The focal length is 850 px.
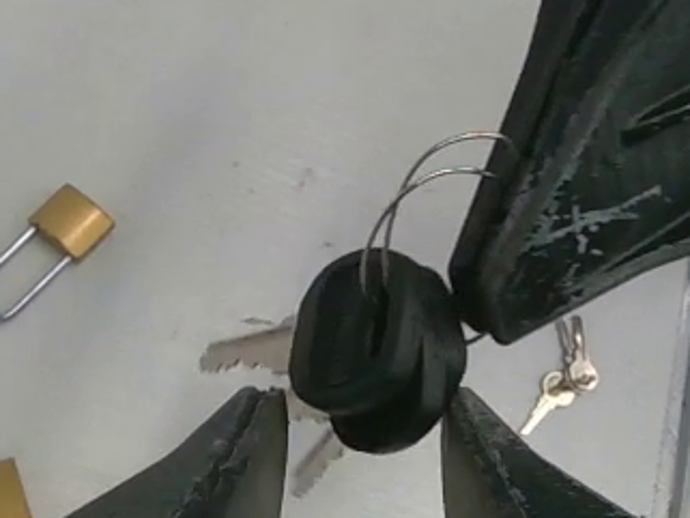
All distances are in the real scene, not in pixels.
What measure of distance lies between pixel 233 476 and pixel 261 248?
0.333 m

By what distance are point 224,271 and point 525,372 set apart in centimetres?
16.8

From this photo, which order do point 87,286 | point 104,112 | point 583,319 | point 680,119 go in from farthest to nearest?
point 583,319
point 104,112
point 87,286
point 680,119

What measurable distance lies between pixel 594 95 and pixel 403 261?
0.038 m

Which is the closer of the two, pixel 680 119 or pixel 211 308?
pixel 680 119

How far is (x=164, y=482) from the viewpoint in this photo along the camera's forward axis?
9.7 cm

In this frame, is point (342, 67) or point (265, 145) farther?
point (342, 67)

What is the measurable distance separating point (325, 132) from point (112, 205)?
12.3 centimetres

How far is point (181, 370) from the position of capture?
0.393 metres

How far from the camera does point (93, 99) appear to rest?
432 millimetres

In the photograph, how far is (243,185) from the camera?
0.440m

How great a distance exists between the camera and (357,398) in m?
0.128

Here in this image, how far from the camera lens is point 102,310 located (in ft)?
1.289

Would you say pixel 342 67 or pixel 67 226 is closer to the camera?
pixel 67 226

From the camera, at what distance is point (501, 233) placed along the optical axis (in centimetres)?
12.9

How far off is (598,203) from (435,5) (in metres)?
0.423

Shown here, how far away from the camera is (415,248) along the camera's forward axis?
0.457m

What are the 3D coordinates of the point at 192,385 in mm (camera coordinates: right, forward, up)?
(-71, 392, -59)

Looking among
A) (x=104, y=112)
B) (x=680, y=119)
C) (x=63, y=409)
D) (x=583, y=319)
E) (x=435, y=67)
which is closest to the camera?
(x=680, y=119)

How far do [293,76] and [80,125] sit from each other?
0.393ft

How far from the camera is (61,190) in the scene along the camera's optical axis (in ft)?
1.303

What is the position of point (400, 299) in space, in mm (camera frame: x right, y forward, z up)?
(9, 132, -6)

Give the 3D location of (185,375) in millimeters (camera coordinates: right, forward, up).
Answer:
(-74, 393, -54)
